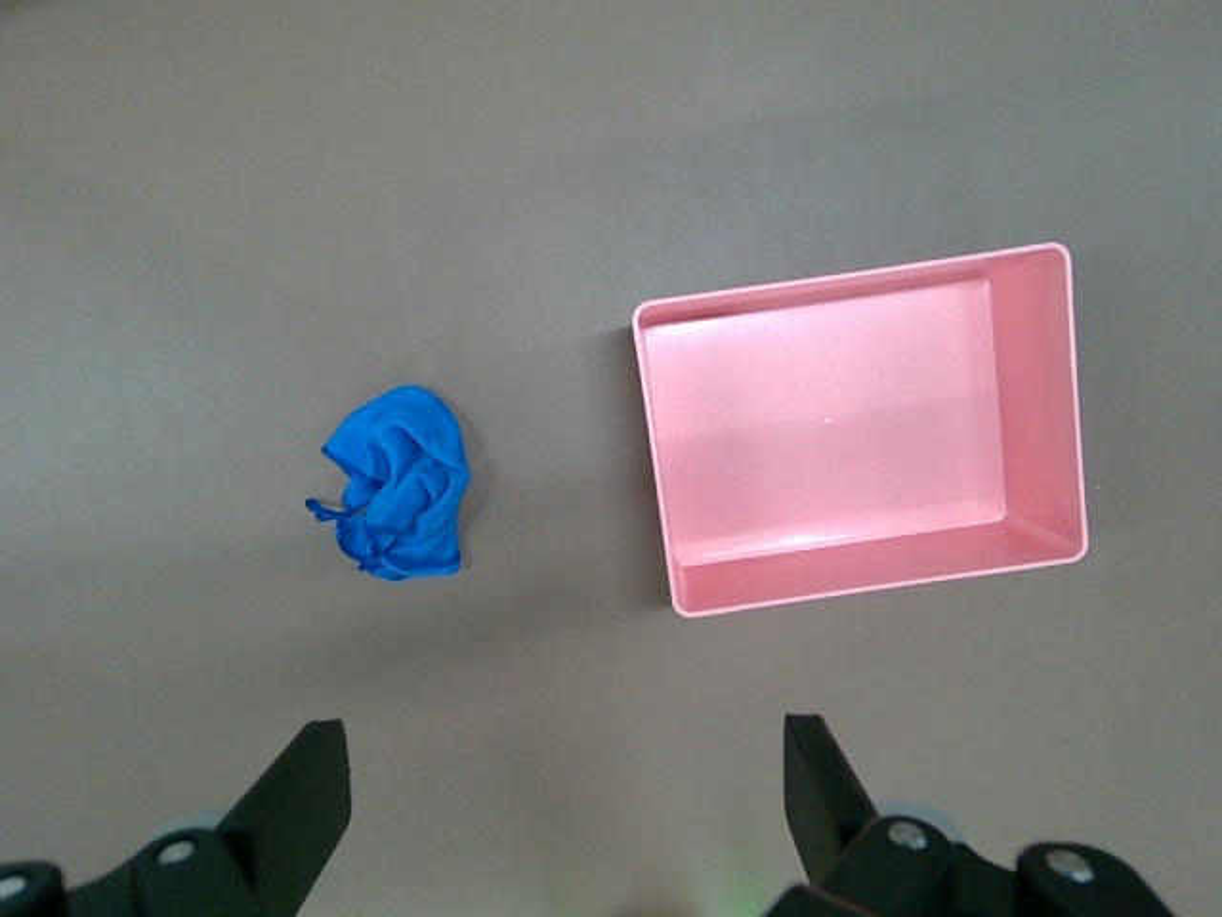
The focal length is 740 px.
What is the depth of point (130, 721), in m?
0.69
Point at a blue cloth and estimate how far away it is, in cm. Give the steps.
Pixel: (396, 449)
Edge pixels: (378, 576), (398, 388)
Apparent size = √((398 - 378)² + (576 - 388)²) = 189 px
Real size ≈ 16.5 cm
Depth = focal length · real size / apparent size = 740 · 16.5 / 189 = 64.6 cm
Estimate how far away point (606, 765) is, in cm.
69.1
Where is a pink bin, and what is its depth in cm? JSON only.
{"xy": [863, 430], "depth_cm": 64.2}
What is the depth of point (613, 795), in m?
0.69
